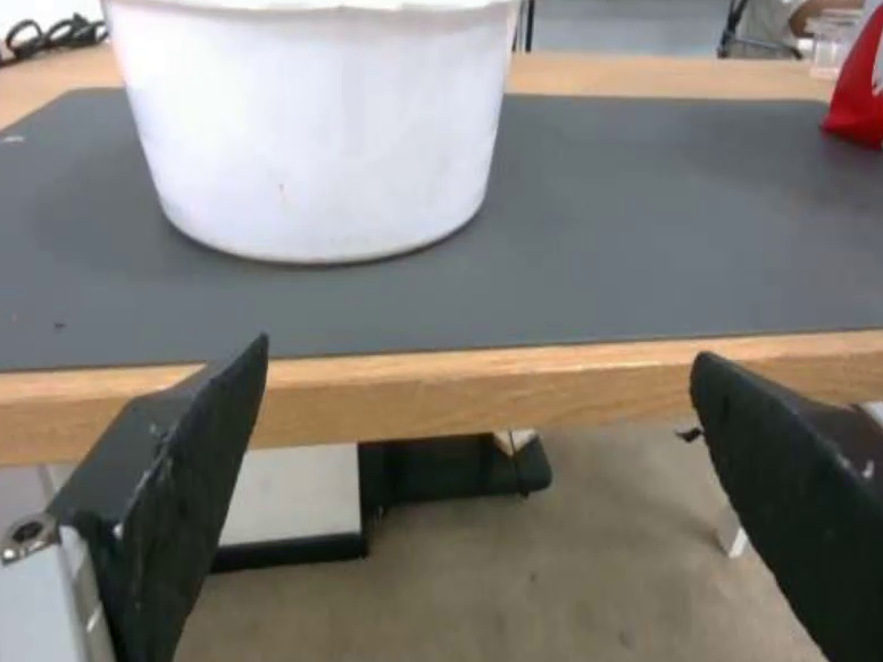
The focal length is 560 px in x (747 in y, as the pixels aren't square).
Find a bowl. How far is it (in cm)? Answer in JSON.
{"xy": [316, 108], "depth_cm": 23.1}
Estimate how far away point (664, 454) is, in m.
1.426
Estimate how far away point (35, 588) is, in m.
0.072
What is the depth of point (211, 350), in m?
0.223
